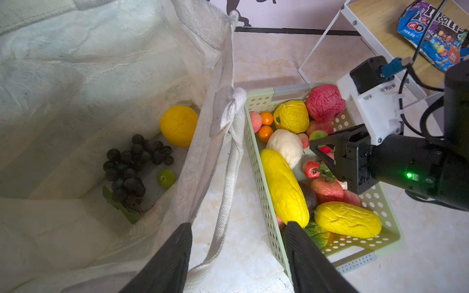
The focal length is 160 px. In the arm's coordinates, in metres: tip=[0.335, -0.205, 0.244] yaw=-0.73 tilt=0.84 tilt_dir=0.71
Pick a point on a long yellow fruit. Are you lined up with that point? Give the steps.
Long yellow fruit: pixel (289, 202)
Where the gripper would land, going straight down: (226, 223)
Offset right in the picture ≈ 0.097 m
Offset up in the picture ≈ 0.019 m
Picture right, in the arm's axes = (cos(yaw), sin(yaw)) = (cos(-0.73), sin(-0.73)) = (0.745, -0.667)
Picture up, in the arm's axes = (-sin(yaw), cos(yaw)) = (0.667, 0.745)
Move = offset right · picture right + offset up · picture up = 0.097 · (0.745, -0.667) + 0.019 · (0.667, 0.745) = (0.085, -0.051) m
Target = tip + move = (0.335, -0.205) + (0.085, -0.051) = (0.420, -0.256) m
Length of the move = √(0.085² + (-0.051)²) = 0.099 m
Lined up (within 0.02 m)? 0.099 ≥ 0.02, so no
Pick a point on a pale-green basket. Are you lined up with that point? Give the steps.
Pale-green basket: pixel (264, 100)
Where the gripper would land, going straight down: (226, 223)
Offset right in the picture ≈ 0.082 m
Offset up in the picture ≈ 0.197 m
Picture right, in the arm's axes = (cos(yaw), sin(yaw)) = (cos(-0.73), sin(-0.73)) = (0.745, -0.667)
Picture up, in the arm's axes = (-sin(yaw), cos(yaw)) = (0.667, 0.745)
Move = offset right · picture right + offset up · picture up = 0.082 · (0.745, -0.667) + 0.197 · (0.667, 0.745) = (0.192, 0.092) m
Target = tip + move = (0.335, -0.205) + (0.192, 0.092) = (0.527, -0.113) m
Length of the move = √(0.192² + 0.092²) = 0.213 m
Lined up (within 0.02 m)? 0.213 ≥ 0.02, so no
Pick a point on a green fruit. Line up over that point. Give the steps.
Green fruit: pixel (166, 176)
Where the gripper would land, going straight down: (226, 223)
Offset right in the picture ≈ -0.094 m
Offset up in the picture ≈ 0.060 m
Picture right, in the arm's axes = (cos(yaw), sin(yaw)) = (cos(-0.73), sin(-0.73)) = (0.745, -0.667)
Picture up, in the arm's axes = (-sin(yaw), cos(yaw)) = (0.667, 0.745)
Move = offset right · picture right + offset up · picture up = -0.094 · (0.745, -0.667) + 0.060 · (0.667, 0.745) = (-0.030, 0.107) m
Target = tip + move = (0.335, -0.205) + (-0.030, 0.107) = (0.305, -0.098) m
Length of the move = √((-0.030)² + 0.107²) = 0.111 m
Already lined up (within 0.02 m)? 0.111 ≥ 0.02, so no
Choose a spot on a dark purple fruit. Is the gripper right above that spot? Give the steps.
Dark purple fruit: pixel (113, 155)
Where the gripper would land, going straight down: (226, 223)
Offset right in the picture ≈ -0.175 m
Offset up in the picture ≈ 0.088 m
Picture right, in the arm's axes = (cos(yaw), sin(yaw)) = (cos(-0.73), sin(-0.73)) = (0.745, -0.667)
Picture up, in the arm's axes = (-sin(yaw), cos(yaw)) = (0.667, 0.745)
Move = offset right · picture right + offset up · picture up = -0.175 · (0.745, -0.667) + 0.088 · (0.667, 0.745) = (-0.072, 0.182) m
Target = tip + move = (0.335, -0.205) + (-0.072, 0.182) = (0.263, -0.023) m
Length of the move = √((-0.072)² + 0.182²) = 0.196 m
Lined up (within 0.02 m)? 0.196 ≥ 0.02, so no
